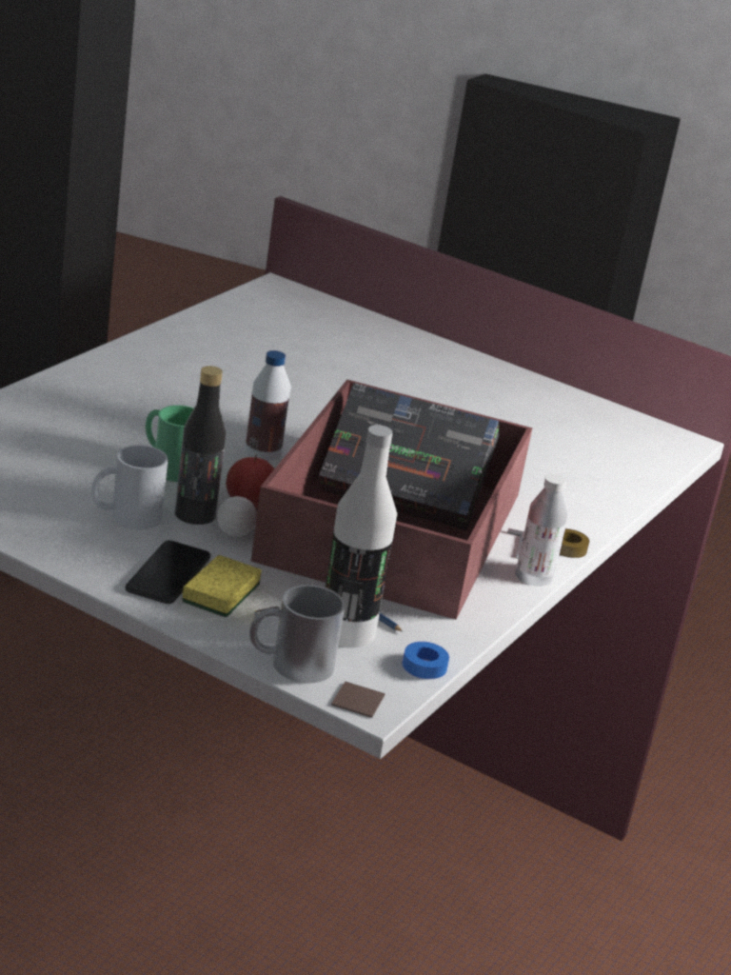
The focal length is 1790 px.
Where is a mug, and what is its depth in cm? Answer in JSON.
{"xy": [304, 633], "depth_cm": 221.9}
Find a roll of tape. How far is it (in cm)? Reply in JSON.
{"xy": [574, 544], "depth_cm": 263.3}
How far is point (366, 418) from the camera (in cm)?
268.2
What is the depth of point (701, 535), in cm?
314.2
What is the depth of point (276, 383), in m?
2.707
